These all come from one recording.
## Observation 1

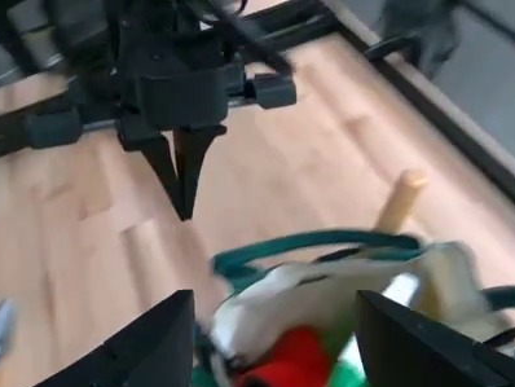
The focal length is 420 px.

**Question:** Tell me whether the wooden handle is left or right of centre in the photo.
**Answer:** Right

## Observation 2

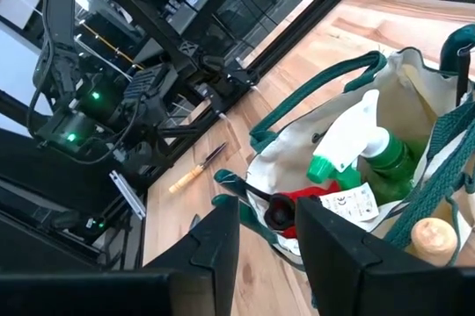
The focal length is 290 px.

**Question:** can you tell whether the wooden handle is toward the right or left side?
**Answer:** Right

